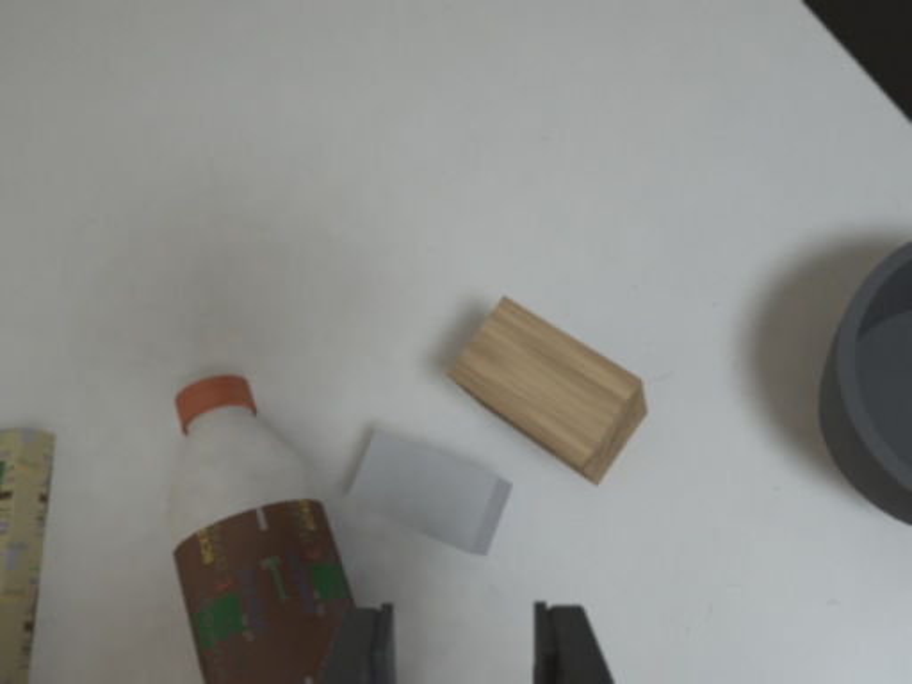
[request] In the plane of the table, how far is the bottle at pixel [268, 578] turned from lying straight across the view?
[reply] about 67°
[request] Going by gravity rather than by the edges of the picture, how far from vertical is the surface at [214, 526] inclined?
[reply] about 85°
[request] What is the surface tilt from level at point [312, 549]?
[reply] about 68°
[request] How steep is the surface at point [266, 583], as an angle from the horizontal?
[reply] about 28°
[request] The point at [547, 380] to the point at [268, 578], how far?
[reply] about 11.5 cm
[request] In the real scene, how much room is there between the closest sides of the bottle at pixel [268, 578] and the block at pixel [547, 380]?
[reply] about 6.8 cm
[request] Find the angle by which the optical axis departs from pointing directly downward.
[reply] about 24°
